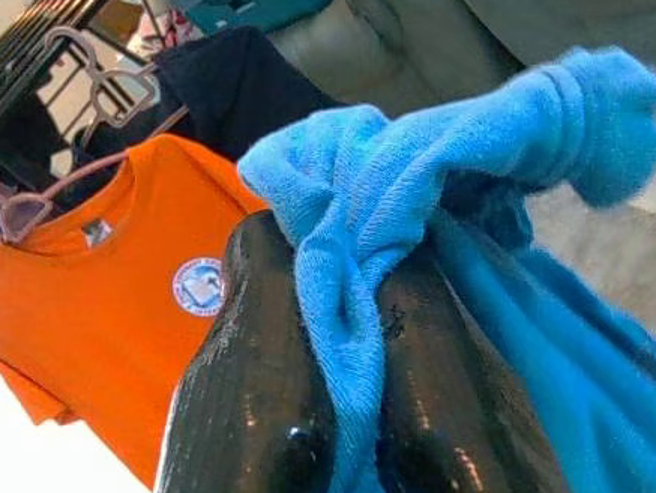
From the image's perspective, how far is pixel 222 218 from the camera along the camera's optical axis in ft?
2.112

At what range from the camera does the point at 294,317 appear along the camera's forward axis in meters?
0.066

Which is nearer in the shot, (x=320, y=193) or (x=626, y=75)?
(x=320, y=193)

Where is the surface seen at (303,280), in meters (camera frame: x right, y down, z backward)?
(-0.003, 0.004, -0.069)

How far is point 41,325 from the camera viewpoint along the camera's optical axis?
26.89 inches

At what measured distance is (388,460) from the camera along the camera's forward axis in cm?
6.2

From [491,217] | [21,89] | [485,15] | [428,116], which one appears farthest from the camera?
[485,15]

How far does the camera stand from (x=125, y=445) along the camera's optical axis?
0.765 metres

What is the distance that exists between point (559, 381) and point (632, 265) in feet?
3.044

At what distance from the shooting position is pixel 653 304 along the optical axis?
0.879m

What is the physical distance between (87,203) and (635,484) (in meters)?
0.604

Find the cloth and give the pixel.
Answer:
(464, 193)

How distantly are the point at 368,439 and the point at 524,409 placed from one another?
16 mm

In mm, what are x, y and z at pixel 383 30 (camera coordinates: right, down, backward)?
(113, -444, -1225)

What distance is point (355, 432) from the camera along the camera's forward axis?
6.2cm

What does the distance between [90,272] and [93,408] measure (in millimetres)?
192

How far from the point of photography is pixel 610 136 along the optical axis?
0.325 feet
